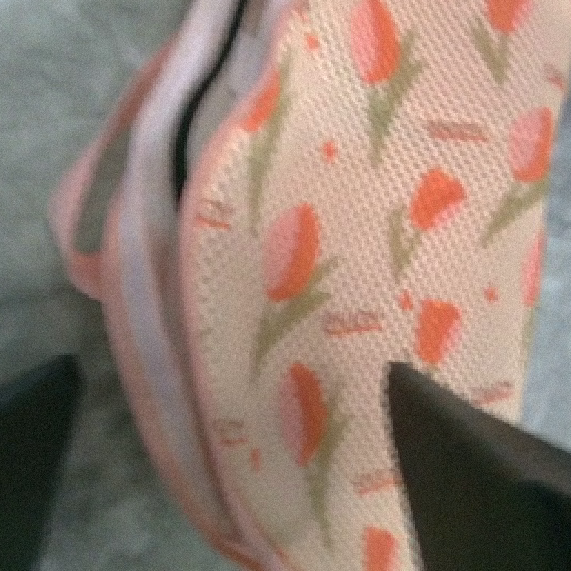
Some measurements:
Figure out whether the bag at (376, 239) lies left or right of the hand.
right
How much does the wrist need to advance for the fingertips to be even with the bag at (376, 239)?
5.3 centimetres
